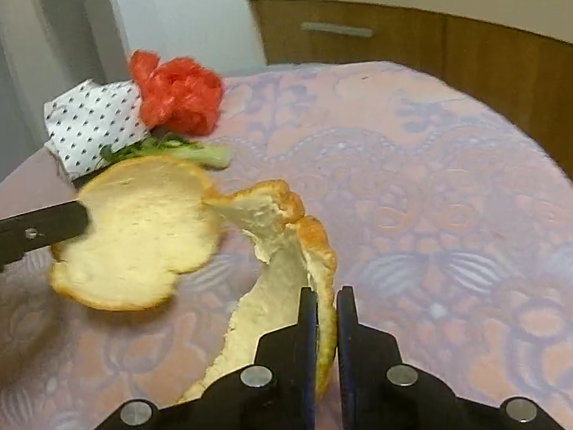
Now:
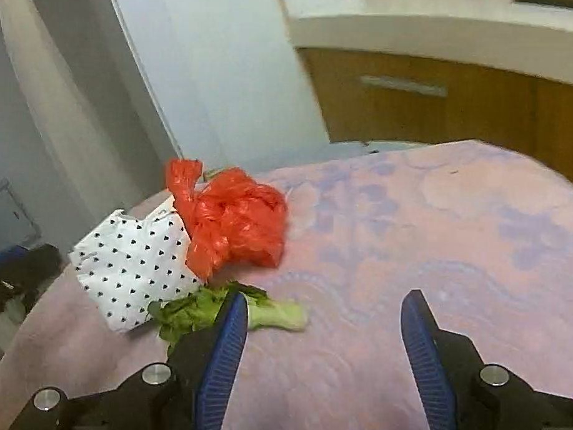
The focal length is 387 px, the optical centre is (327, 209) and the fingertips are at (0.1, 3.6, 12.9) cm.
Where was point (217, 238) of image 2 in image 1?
[165, 99]
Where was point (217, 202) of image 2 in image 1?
[168, 75]
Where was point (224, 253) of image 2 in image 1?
[168, 110]
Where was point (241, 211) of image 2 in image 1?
[186, 84]
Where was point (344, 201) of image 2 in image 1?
[272, 95]
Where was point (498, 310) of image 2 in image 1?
[387, 155]
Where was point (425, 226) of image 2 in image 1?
[335, 109]
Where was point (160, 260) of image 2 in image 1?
[116, 118]
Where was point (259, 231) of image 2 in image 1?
[198, 100]
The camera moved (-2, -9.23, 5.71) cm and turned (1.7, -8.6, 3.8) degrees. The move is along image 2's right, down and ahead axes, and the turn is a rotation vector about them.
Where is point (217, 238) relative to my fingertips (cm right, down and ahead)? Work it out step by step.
Same point in image 1: (165, 99)
Lens distortion: too large to triangulate
Estimated depth: about 24.7 cm
Right of the camera: about -7.2 cm
Down from the camera: about 1.9 cm
From the fingertips = (right, down, depth) - fingertips = (-7.2, 1.9, 24.7) - (0.1, 3.6, 12.9) = (-7.3, -1.7, 11.8) cm
Is that point where the fingertips would close? no
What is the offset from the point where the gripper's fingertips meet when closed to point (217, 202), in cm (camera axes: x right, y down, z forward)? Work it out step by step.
Same point in image 1: (168, 75)
Lens distortion: too large to triangulate
Estimated depth: about 26.6 cm
Right of the camera: about -7.8 cm
Down from the camera: about -0.5 cm
From the fingertips = (right, down, depth) - fingertips = (-7.8, -0.5, 26.6) - (0.1, 3.6, 12.9) = (-7.9, -4.1, 13.7) cm
Is that point where the fingertips would close? no
